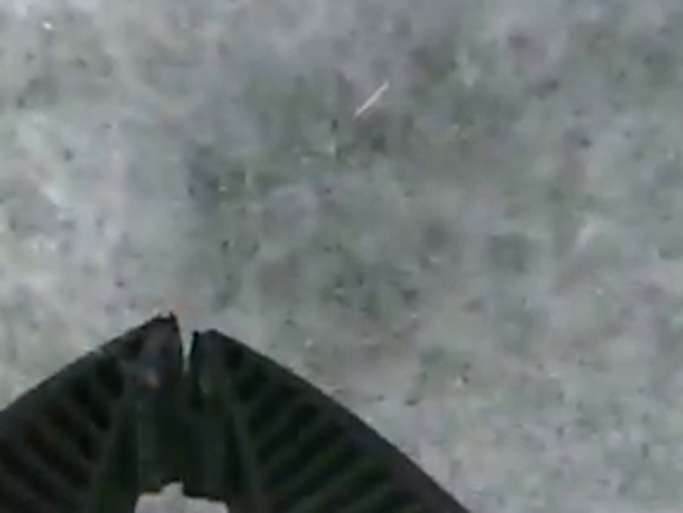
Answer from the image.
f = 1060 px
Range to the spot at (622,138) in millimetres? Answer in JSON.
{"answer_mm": 134}

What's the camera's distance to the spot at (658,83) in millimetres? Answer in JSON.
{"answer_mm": 133}

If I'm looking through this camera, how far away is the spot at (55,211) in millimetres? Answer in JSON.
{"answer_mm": 127}

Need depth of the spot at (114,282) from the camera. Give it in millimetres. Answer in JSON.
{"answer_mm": 131}

